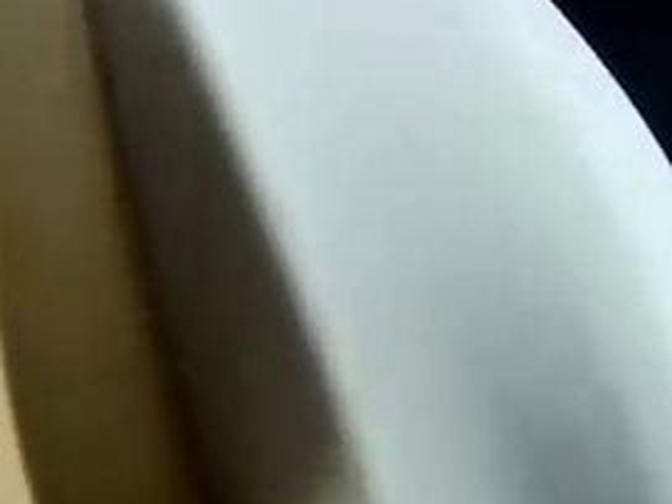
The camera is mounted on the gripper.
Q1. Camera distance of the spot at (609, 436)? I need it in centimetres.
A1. I'd estimate 13.1 centimetres.

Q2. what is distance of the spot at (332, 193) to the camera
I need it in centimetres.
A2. About 14.7 centimetres.

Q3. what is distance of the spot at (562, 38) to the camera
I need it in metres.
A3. It's 0.173 metres away.

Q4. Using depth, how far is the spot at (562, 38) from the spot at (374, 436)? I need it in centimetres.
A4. Estimated: 15.5 centimetres.

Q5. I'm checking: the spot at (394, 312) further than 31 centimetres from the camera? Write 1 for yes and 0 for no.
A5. 0

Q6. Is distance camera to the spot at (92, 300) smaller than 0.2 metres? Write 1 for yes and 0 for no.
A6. 1

